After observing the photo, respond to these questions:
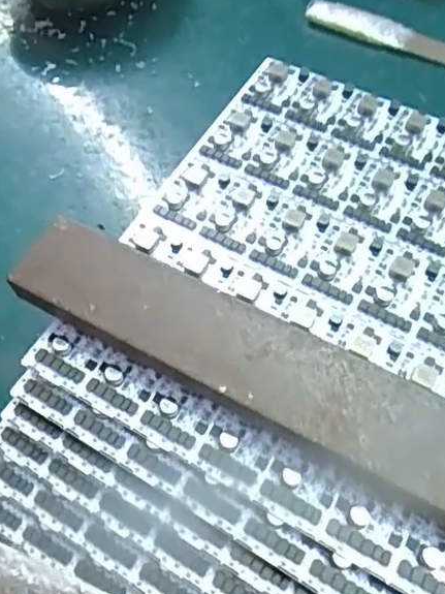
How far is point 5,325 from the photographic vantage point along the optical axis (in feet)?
0.971

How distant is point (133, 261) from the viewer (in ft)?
0.750

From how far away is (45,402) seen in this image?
231mm

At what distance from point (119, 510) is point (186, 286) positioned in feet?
0.279

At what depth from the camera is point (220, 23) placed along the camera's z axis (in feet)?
1.302

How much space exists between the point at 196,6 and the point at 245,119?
0.160 m

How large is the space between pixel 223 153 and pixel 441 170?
0.324ft

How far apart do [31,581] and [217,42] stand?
34.0cm

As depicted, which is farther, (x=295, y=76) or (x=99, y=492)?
(x=295, y=76)

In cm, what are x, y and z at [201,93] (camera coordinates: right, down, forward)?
(-1.3, -12.6, 37.1)

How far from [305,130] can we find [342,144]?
0.062ft

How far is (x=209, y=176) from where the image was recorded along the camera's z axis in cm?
27.4

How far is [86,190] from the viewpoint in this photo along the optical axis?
0.336 m

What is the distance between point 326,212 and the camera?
0.262m

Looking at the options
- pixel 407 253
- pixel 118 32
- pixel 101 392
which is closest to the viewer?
pixel 101 392

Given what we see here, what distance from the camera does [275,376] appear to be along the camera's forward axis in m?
0.206

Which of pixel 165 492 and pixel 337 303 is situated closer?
pixel 165 492

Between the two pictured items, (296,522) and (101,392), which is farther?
(101,392)

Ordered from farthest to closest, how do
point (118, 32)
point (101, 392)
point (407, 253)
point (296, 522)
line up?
point (118, 32), point (407, 253), point (101, 392), point (296, 522)

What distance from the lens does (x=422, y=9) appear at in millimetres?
386

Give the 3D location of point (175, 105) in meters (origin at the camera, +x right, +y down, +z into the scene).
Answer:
(-0.029, -0.118, 0.369)

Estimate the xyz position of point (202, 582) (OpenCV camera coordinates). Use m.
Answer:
(-0.007, 0.098, 0.213)

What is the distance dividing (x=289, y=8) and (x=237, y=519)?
327mm
